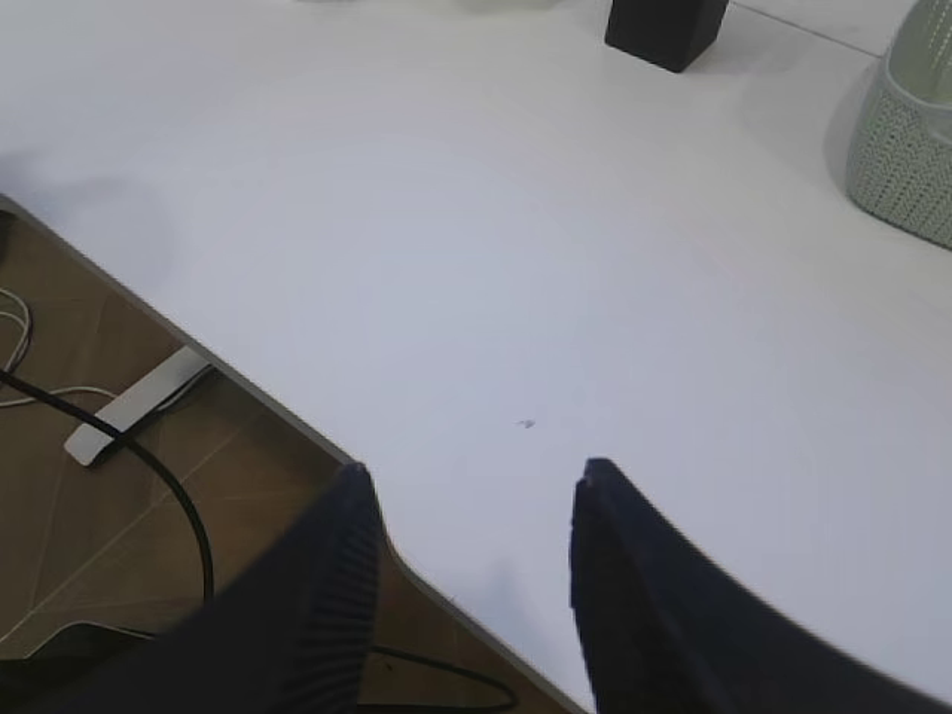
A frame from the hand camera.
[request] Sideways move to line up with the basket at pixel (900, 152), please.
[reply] 274 mm to the right
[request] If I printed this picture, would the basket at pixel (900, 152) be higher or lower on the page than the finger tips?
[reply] higher
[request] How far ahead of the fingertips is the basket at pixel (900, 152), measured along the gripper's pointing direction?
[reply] approx. 356 mm
